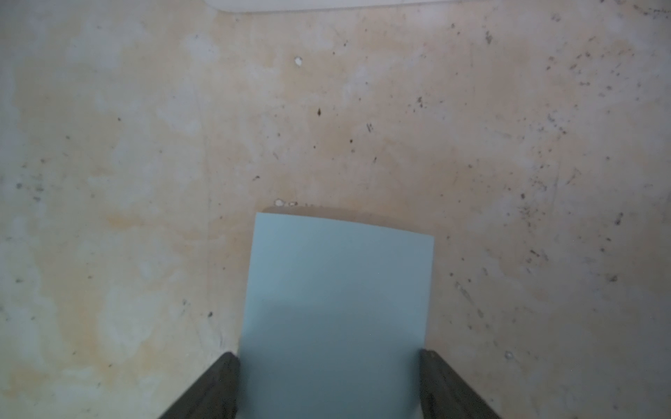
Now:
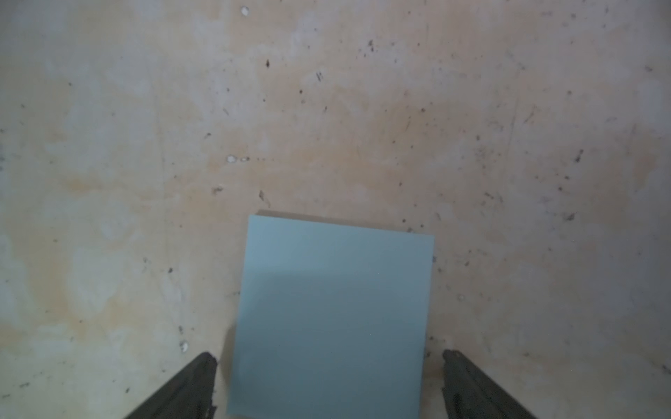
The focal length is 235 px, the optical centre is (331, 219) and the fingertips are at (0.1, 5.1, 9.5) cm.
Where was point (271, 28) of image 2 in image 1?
[323, 79]
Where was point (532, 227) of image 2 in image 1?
[576, 286]
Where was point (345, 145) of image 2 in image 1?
[393, 195]
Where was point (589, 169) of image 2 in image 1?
[630, 232]
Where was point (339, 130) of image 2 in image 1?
[388, 181]
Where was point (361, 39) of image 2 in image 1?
[410, 96]
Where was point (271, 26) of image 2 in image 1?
[323, 76]
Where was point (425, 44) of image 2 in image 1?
[472, 104]
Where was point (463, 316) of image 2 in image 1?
[511, 375]
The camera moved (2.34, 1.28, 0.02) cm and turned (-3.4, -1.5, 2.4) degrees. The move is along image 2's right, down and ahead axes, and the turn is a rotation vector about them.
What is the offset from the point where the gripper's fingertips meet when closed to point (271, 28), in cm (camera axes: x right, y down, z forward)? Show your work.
Same point in image 1: (323, 79)
Lens distortion: small
Without the rotation = (323, 79) rotated by (3.4, 1.5, -2.4) degrees = (323, 60)
Shift in x = 323 - 271 = 52 px
Pixels from centre = 323 - 331 = -8 px
Depth = (focal length * move right - pixels from centre * move ahead) / shift = (235 * 2.34 - (-8) * 0.02) / 52 = (549.9 - (-0.16)) / 52 = 550.06 / 52 = 10.6 cm
Right of the camera ≈ -2.7 cm
Down from the camera ≈ -8.0 cm
From the fingertips = (right, down, depth) - fingertips = (-2.7, -8.0, 10.6) - (0.1, 5.1, 9.5) = (-2.8, -13.1, 1.1) cm
Between the fingers? no
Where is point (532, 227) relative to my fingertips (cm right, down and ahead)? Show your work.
Same point in image 1: (576, 286)
Lens distortion: small
Without the rotation = (576, 286) rotated by (3.4, 1.5, -2.4) degrees = (588, 262)
Shift in x = 588 - 532 = 56 px
Pixels from centre = 588 - 331 = 257 px
Depth = (focal length * move right - pixels from centre * move ahead) / shift = (235 * 2.34 - 257 * 0.02) / 56 = (549.9 - 5.14) / 56 = 544.76 / 56 = 9.7 cm
Right of the camera = (x - centre x) * depth / focal length = (532 - 331) * 9.7 / 235 = 8.3 cm
Down from the camera = (y - centre y) * depth / focal length = (227 - 219) * 9.7 / 235 = 0.3 cm
From the fingertips = (right, down, depth) - fingertips = (8.3, 0.3, 9.7) - (0.1, 5.1, 9.5) = (8.2, -4.8, 0.2) cm
Between the fingers? no
